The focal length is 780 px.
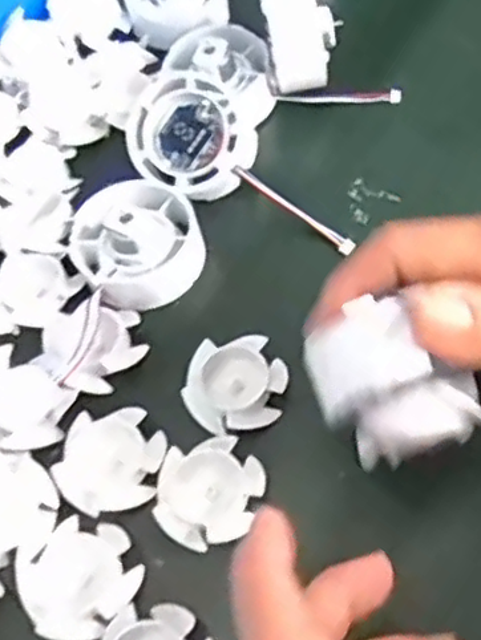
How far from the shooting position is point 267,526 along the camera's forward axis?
0.201 meters

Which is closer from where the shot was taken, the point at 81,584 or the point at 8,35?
the point at 81,584

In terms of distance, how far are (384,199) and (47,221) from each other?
0.155 metres

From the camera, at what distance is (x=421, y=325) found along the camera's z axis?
220mm

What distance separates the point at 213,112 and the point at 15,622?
0.729 feet

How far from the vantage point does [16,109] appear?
1.337 feet

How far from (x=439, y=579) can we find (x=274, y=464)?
76 mm

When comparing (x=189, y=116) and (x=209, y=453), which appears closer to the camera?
(x=209, y=453)

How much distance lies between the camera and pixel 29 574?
0.294 m

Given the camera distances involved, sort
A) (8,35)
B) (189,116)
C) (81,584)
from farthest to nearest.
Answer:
(8,35) → (189,116) → (81,584)

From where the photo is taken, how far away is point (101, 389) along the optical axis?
13.08 inches

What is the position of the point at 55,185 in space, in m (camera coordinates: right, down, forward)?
(-0.088, -0.065, 0.392)

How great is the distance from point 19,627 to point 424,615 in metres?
0.145

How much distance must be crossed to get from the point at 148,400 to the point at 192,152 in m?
0.114

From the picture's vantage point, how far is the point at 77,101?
1.315ft

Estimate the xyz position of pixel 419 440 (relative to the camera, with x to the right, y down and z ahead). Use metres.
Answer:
(0.054, 0.036, 0.230)

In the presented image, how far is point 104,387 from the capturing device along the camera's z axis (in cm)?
33.2

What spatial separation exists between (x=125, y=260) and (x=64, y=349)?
4.7 centimetres

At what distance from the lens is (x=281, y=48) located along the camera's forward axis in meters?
0.378

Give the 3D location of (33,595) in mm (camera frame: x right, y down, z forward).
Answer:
(-73, 98, 291)

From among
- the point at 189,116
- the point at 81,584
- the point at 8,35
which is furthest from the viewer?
the point at 8,35

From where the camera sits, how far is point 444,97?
0.388 metres
